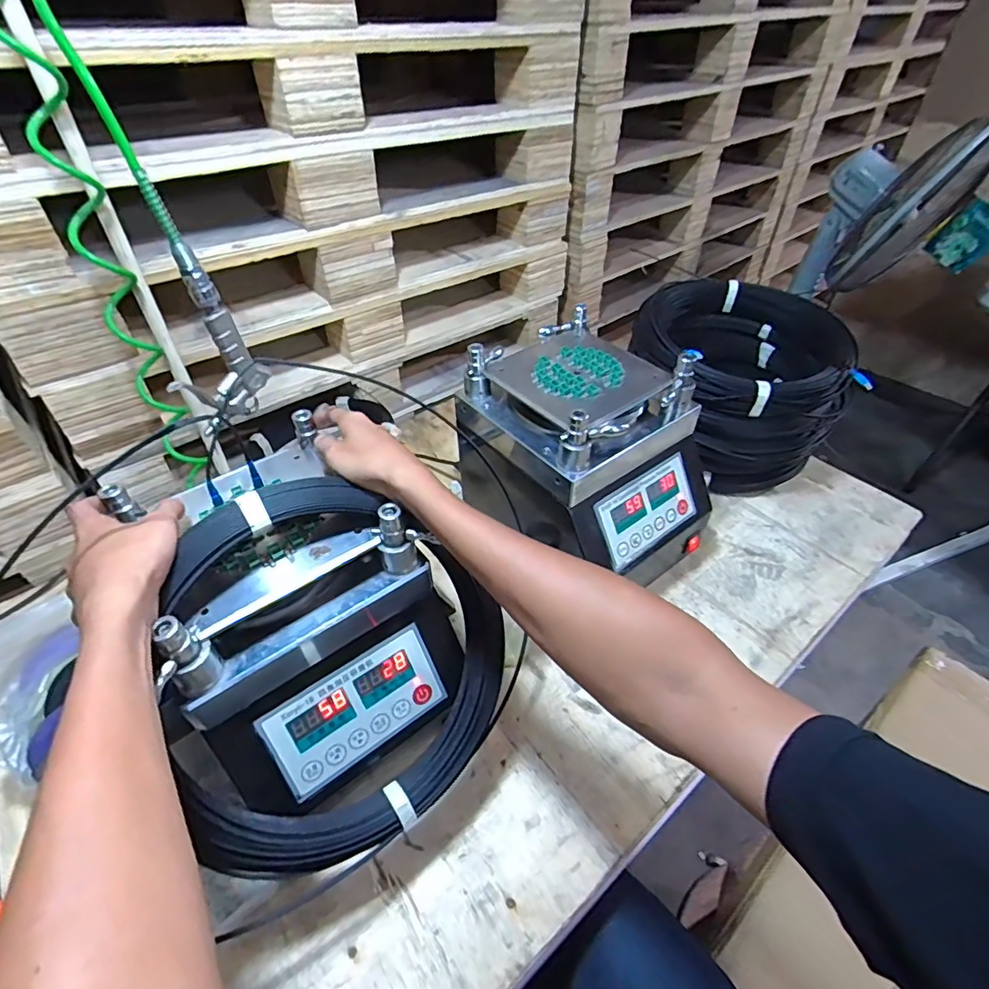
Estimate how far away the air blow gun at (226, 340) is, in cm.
51.9
